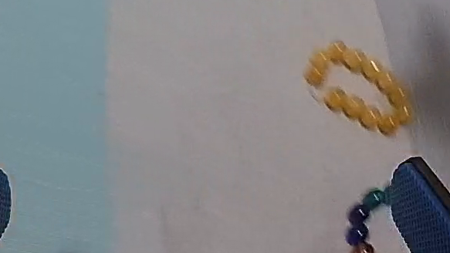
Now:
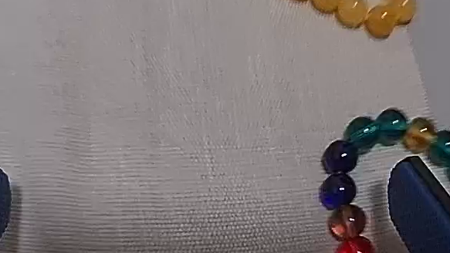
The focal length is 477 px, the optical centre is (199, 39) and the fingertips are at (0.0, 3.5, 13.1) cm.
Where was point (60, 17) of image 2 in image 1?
[180, 119]
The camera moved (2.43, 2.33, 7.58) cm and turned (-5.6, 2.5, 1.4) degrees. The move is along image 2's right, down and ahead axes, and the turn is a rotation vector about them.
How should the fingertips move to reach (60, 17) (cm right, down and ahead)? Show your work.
Same point in image 1: (180, 119)
Lens distortion: small
Corrected for the turn = (180, 119) rotated by (5.6, -2.5, -1.4) degrees = (161, 73)
Disparity in x = 161 − 60 = 101 px
Pixels from centre = 161 − 199 = -38 px
Depth = (focal length × move right − pixels from centre × move ahead) ÷ disparity = (477 × 2.43 − (-38) × 7.58) ÷ 101 = (1159.11 − (-288.04)) ÷ 101 = 1447.15 ÷ 101 = 14.3 cm
Right of the camera = (x − centre x) × depth ÷ focal length = (60 − 199) × 14.3 ÷ 477 = -4.2 cm
Down from the camera = (y − centre y) × depth ÷ focal length = (17 − 39) × 14.3 ÷ 477 = -0.7 cm
Offset = (right, down, depth) − fingertips = (-4.2, -0.7, 14.3) − (0.0, 3.5, 13.1) = (-4.2, -4.2, 1.2) cm
Would closing now pinch that exact spot? no
